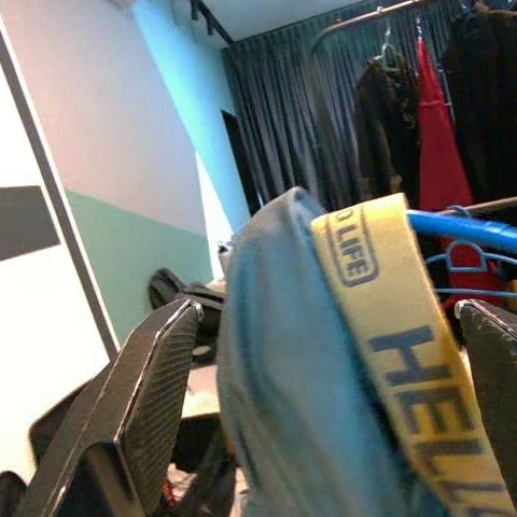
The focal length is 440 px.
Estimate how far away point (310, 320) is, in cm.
11.7
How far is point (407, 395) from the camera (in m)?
0.112
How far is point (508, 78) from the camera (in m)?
0.919
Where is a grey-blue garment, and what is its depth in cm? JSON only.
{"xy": [305, 422], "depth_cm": 11.7}
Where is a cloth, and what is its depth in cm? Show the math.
Position in the image: (372, 263)
Opposite edges: (373, 381), (458, 350)
Apparent size = √((458 - 373)² + (381 - 350)²) = 90 px
Physical size ≈ 2.4 cm
Distance from the camera = focal length × physical size / apparent size = 440 × 2.4 / 90 = 11.7 cm
